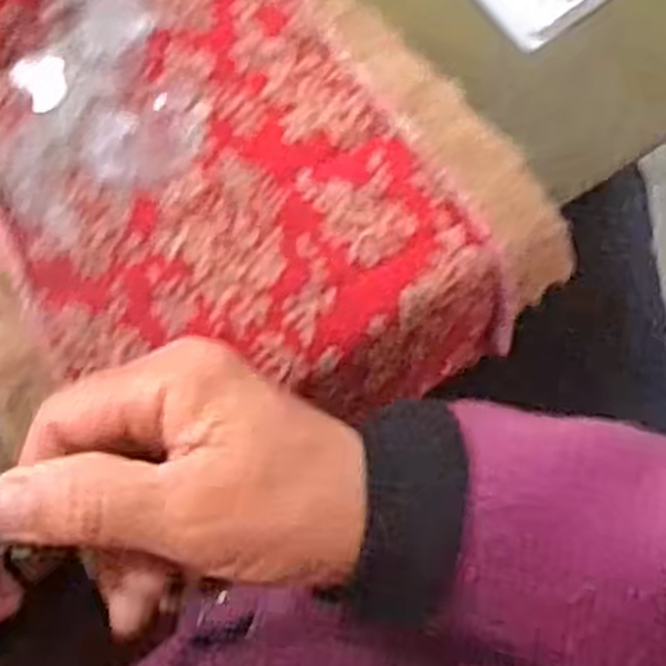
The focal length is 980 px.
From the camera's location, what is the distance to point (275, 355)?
0.409 meters

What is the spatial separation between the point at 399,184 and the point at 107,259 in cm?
12.7

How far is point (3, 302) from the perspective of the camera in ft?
1.281

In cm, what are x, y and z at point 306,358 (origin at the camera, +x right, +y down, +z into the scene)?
(-1.1, 0.9, 41.1)

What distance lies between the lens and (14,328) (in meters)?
0.383

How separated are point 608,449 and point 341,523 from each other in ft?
0.306

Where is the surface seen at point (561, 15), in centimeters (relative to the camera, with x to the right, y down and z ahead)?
(10.4, -14.3, 43.2)

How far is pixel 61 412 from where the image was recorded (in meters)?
0.317

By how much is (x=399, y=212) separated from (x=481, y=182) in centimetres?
3.7

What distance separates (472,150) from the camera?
0.412m

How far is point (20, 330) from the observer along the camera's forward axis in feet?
1.259

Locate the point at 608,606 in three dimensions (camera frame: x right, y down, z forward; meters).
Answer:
(0.082, 0.079, 0.315)

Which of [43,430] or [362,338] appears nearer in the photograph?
[43,430]

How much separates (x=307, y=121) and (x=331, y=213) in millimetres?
42

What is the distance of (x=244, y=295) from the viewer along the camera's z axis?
41.0 cm

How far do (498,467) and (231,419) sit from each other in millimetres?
86

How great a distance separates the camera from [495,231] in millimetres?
417

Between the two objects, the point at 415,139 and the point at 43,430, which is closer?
the point at 43,430

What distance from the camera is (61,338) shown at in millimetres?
389
